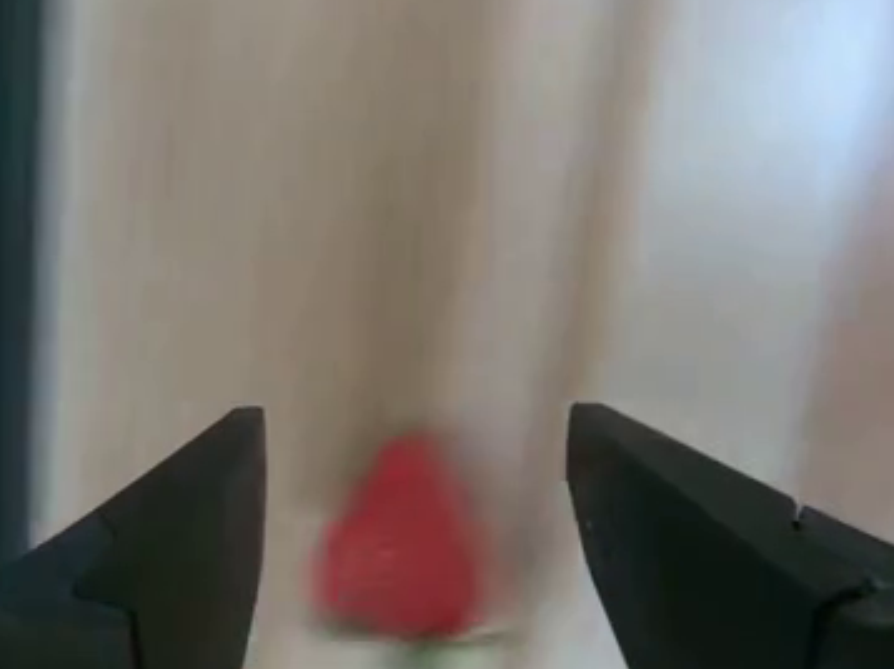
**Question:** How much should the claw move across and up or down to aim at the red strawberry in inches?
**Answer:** 0.0 left, then 1.8 down

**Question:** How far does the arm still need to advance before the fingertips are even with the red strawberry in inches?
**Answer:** 1.1

